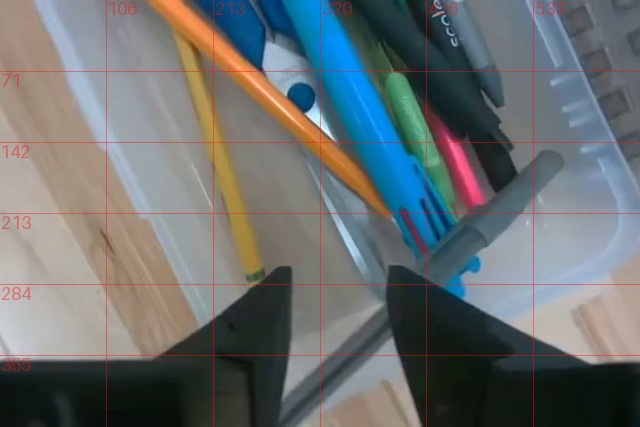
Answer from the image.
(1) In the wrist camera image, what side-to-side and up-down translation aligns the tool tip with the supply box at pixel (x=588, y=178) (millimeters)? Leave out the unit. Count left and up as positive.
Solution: (-99, +17)
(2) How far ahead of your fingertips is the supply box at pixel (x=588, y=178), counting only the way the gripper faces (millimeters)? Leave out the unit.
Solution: 48
